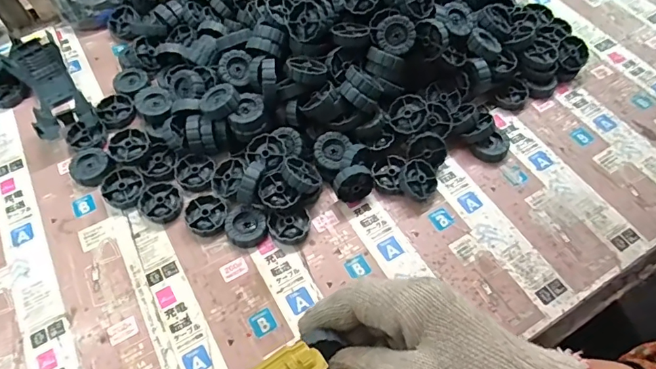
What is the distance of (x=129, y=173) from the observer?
440 millimetres

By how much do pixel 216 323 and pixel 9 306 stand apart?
18.6 cm

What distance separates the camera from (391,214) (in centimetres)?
43.4

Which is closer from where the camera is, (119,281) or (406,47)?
(119,281)

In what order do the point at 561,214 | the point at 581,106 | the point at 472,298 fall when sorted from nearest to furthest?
1. the point at 472,298
2. the point at 561,214
3. the point at 581,106

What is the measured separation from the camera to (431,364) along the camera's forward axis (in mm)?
247

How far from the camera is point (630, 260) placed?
0.409 m

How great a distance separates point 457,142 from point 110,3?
448mm

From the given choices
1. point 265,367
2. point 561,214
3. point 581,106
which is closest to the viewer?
point 265,367

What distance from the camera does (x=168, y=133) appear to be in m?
0.443

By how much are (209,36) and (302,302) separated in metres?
0.302

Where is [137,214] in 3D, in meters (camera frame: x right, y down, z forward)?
(-0.184, 0.028, 0.430)

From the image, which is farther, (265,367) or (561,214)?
(561,214)

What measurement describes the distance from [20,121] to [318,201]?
343 millimetres

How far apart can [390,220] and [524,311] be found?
0.140m

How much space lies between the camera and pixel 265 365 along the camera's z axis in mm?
270

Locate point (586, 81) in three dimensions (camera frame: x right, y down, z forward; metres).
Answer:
(0.298, -0.118, 0.515)

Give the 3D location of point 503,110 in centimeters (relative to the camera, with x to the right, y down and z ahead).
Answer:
(19.4, -8.2, 49.4)

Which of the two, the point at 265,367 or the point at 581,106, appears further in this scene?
the point at 581,106

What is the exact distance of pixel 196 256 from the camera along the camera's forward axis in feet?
1.343

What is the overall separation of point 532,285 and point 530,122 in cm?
18.7

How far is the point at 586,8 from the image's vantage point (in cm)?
57.4

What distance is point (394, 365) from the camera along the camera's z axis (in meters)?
0.259
